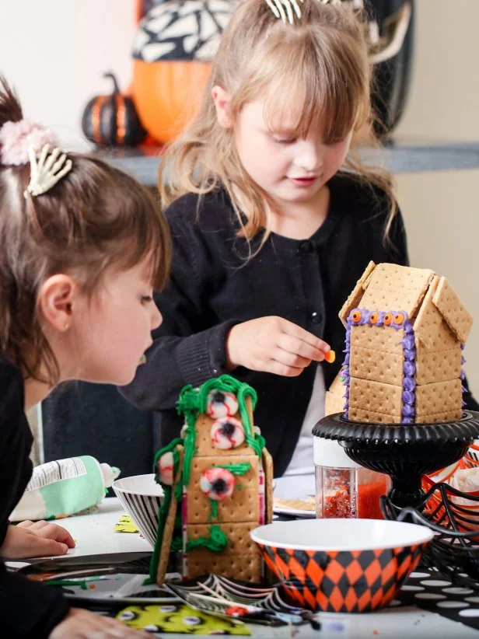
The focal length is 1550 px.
the graham cracker house located at <214, 484> size along longest axis = 0.17 m
est. length of the skeleton hand hair clip located at <47, 169> = 0.05 m
the graham cracker house located at <214, 484> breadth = 0.10 m
